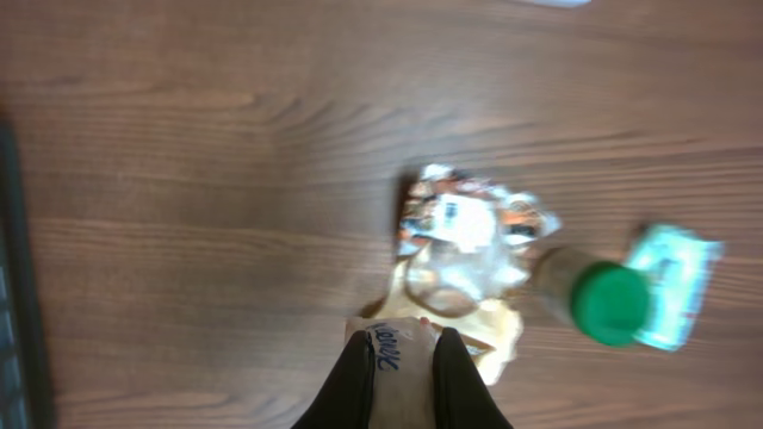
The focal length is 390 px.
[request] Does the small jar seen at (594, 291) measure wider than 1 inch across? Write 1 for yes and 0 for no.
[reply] 1
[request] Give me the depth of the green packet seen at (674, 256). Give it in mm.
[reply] I'd estimate 365 millimeters.
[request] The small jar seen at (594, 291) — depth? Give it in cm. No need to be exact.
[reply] It's 30 centimeters away.
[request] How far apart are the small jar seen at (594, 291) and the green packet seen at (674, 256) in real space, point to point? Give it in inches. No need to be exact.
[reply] My estimate is 5 inches.
